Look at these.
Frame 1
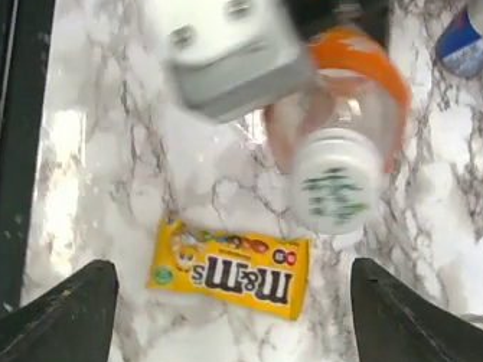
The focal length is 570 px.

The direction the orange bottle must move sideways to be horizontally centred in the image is left.
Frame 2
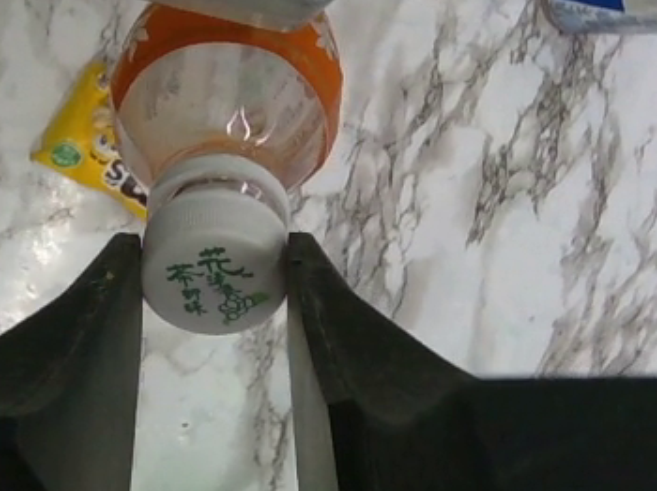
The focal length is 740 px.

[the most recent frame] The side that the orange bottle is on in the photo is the left.
